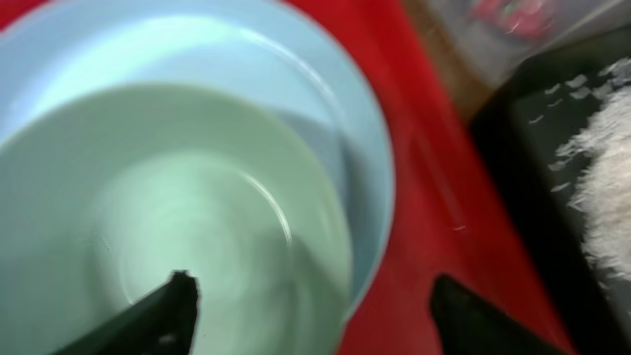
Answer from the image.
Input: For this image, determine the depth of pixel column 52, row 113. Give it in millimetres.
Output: Roughly 102 millimetres.
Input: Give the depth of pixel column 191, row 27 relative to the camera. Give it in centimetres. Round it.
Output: Pixel column 191, row 27 sits about 16 centimetres away.
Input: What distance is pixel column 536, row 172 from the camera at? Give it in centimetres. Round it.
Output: Approximately 14 centimetres.
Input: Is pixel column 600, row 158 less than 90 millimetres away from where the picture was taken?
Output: no
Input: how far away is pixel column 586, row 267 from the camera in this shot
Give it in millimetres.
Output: It's about 129 millimetres away.
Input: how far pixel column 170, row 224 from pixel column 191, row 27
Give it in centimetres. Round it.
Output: About 10 centimetres, straight-line.
